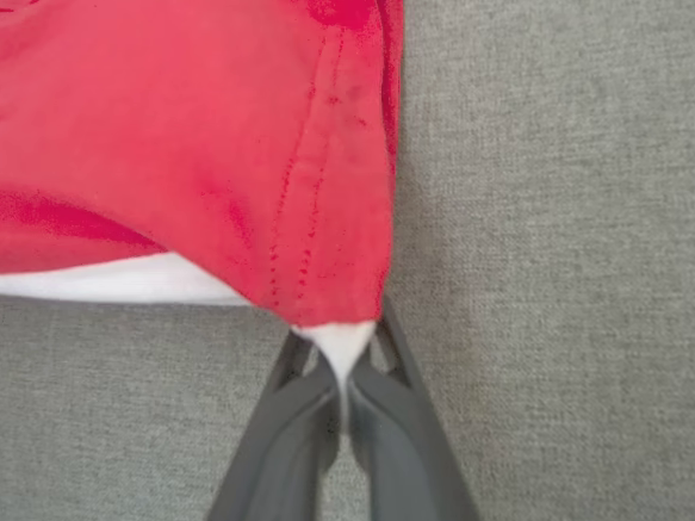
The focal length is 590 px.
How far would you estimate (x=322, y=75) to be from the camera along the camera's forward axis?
16.7cm

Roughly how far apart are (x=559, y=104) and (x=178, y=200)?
0.322ft

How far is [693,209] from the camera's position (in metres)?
0.123

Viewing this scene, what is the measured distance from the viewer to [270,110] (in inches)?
6.20

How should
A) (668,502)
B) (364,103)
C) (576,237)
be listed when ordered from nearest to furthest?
1. (668,502)
2. (576,237)
3. (364,103)

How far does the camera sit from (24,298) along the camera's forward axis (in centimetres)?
18.8

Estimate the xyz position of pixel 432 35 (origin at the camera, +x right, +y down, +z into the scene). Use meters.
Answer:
(0.024, -0.065, 0.170)

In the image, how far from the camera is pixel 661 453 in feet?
0.359

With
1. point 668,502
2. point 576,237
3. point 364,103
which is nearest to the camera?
point 668,502

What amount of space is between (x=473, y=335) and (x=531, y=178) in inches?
1.61

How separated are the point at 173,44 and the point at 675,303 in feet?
0.510

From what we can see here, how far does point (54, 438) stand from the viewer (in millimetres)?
164

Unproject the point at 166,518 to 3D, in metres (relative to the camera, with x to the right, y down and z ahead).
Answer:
(-0.045, 0.064, 0.143)

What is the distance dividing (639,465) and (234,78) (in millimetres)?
138

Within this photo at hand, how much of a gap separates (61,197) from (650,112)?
15.0 cm

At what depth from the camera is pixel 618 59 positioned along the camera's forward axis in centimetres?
14.5

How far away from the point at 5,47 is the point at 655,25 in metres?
0.214

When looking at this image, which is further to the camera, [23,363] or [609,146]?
[23,363]

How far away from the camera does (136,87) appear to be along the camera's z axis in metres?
0.178

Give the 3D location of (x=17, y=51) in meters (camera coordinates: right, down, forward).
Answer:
(-0.119, -0.075, 0.215)

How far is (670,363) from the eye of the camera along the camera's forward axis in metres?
0.114

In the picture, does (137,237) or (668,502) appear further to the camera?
(137,237)

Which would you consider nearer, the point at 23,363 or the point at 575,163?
the point at 575,163
